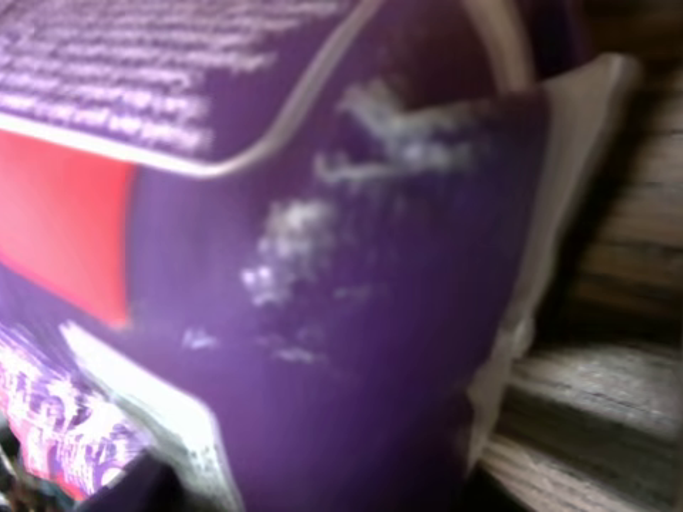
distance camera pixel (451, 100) 5.2cm
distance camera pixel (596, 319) 7.3cm
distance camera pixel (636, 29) 5.7cm
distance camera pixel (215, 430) 6.1cm
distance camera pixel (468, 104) 5.3cm
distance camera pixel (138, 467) 6.2cm
